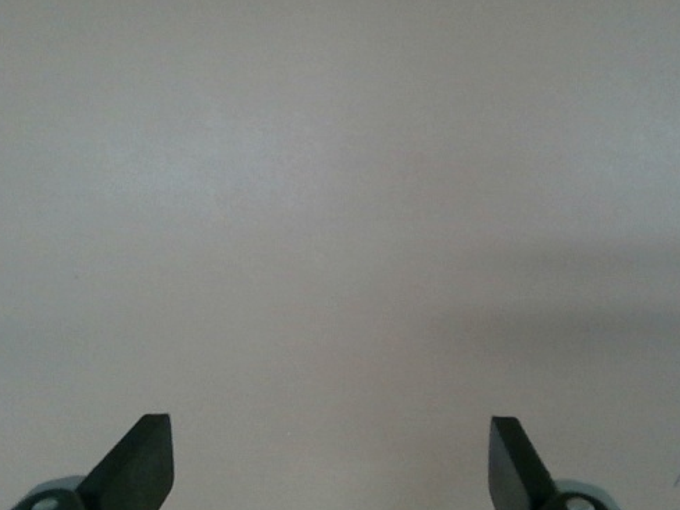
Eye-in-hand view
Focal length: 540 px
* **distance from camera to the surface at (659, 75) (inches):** 22.5
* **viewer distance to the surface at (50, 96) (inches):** 25.0
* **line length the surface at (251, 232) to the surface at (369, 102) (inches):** 7.9
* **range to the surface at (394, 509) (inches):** 25.5
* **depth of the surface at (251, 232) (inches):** 24.8
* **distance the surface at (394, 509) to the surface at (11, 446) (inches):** 18.8
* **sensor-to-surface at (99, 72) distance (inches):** 24.7
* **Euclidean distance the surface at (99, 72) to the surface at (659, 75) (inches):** 24.9
